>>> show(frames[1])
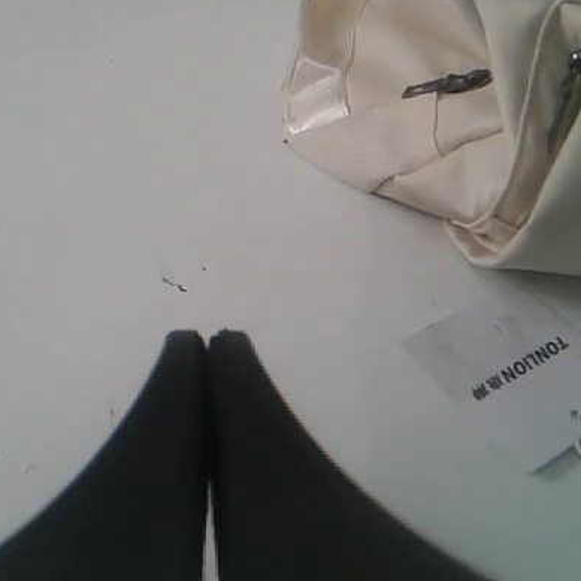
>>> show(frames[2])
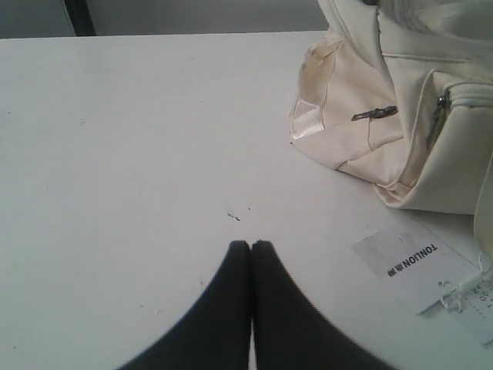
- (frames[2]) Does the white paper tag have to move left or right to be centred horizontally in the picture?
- Left
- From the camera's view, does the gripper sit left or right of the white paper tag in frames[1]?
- Left
